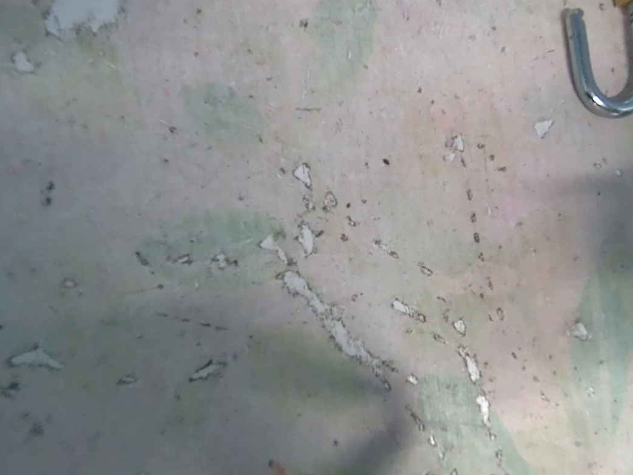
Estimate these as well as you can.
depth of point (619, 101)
About 12 centimetres.
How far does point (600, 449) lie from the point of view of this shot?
Looks like 12 centimetres.
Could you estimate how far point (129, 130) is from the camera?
The camera is 11 centimetres from point (129, 130).
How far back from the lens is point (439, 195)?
The camera is 12 centimetres from point (439, 195).
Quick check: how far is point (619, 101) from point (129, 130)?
About 14 centimetres.
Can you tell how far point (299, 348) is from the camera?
It's about 11 centimetres away.
